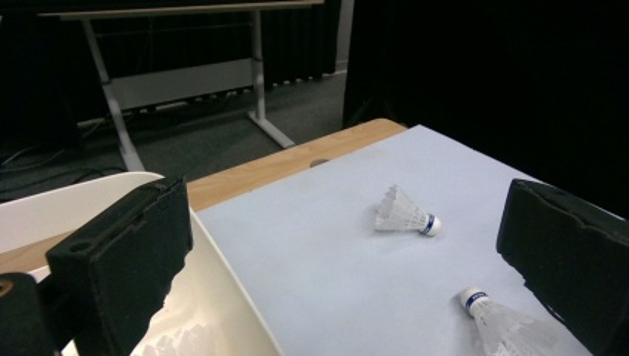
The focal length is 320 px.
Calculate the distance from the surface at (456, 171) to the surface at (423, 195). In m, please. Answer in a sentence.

The direct distance between the surface at (456, 171) and the surface at (423, 195) works out to 0.10 m.

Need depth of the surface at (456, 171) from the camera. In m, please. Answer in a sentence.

Measured from the camera, the surface at (456, 171) is 0.55 m away.

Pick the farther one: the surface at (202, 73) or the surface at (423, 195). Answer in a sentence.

Of the two, the surface at (202, 73) and the surface at (423, 195), the farther is the surface at (202, 73).

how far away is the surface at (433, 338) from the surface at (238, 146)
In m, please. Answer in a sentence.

The surface at (238, 146) and the surface at (433, 338) are 1.62 m apart.

